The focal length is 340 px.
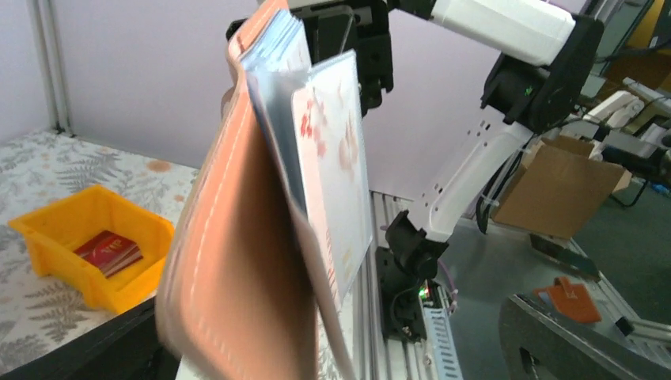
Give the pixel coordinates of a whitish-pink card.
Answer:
(336, 158)

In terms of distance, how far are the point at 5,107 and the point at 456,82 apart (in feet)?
2.906

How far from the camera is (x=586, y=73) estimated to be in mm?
378

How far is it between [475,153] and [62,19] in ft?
2.663

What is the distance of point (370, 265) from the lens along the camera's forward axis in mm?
641

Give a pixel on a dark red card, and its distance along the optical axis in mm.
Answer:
(111, 252), 491 mm

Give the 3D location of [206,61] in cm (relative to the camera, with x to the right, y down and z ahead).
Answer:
(-27.2, -26.6, 71.0)

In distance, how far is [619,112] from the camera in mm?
1066

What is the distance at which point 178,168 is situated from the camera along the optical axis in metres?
0.738

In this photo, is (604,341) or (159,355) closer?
(604,341)

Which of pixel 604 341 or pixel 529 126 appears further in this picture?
pixel 529 126

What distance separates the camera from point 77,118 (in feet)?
2.551

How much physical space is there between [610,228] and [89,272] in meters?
3.668

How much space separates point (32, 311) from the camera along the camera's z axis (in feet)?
1.364

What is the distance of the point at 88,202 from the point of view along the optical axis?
500mm

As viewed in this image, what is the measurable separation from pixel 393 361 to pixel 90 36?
0.829m

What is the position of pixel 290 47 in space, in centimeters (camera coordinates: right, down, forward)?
(-1.7, -5.3, 12.8)

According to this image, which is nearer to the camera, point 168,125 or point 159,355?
point 159,355

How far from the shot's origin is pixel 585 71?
0.376m
